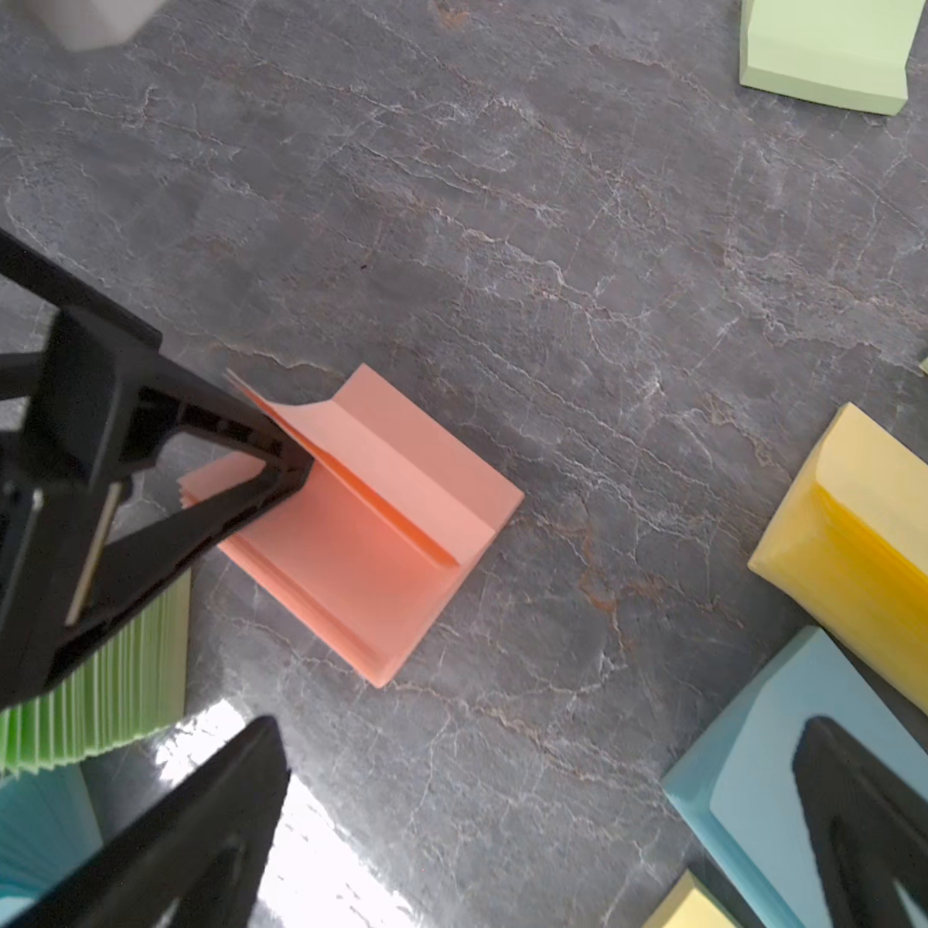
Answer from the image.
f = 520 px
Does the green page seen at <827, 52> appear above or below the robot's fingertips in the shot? above
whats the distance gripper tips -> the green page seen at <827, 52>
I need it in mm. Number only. 309
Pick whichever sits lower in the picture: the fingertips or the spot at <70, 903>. the spot at <70, 903>
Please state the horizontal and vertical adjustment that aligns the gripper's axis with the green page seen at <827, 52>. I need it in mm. right by 135, then up by 135
